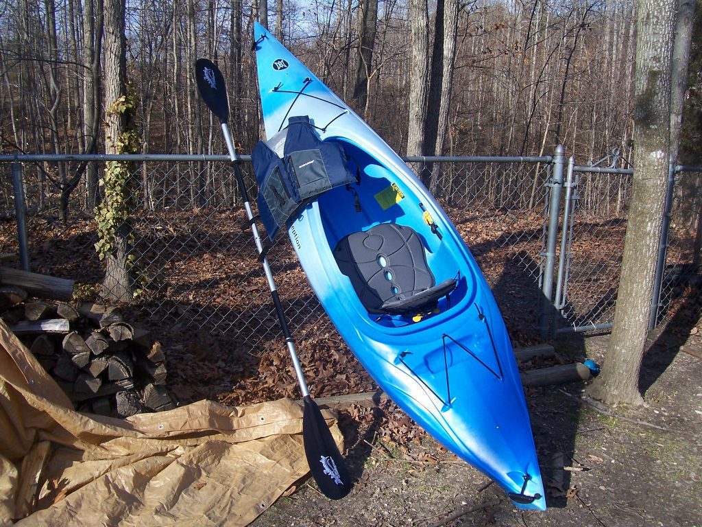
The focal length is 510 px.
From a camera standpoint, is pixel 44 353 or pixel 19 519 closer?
pixel 19 519

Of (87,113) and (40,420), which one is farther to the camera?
(87,113)

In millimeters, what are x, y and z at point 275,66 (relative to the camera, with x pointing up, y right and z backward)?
(1797, -691, -4664)

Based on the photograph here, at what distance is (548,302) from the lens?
4.70 metres

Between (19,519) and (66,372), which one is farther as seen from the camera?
(66,372)

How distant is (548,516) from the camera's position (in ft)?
9.20

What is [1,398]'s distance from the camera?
265cm

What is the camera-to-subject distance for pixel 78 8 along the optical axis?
13156 millimetres

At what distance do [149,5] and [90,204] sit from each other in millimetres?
7158

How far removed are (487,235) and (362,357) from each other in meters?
5.19

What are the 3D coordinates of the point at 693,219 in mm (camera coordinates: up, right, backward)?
(555, 4297, -6418)

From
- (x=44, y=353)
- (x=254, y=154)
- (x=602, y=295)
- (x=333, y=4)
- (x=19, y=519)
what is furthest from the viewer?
(x=333, y=4)

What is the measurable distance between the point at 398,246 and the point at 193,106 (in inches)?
415

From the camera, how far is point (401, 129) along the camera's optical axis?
611 inches

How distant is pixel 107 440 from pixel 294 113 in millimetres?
2842

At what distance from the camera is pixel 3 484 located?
2.52 meters

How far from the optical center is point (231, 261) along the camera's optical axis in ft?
21.6

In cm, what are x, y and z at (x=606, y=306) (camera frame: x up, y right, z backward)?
(-47, 282, -564)

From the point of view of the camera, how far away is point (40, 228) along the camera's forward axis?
700cm

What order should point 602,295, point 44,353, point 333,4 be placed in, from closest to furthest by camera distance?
1. point 44,353
2. point 602,295
3. point 333,4

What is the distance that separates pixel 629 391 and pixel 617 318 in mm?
568

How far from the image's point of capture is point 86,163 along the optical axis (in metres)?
6.88

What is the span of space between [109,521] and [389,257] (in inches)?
95.6
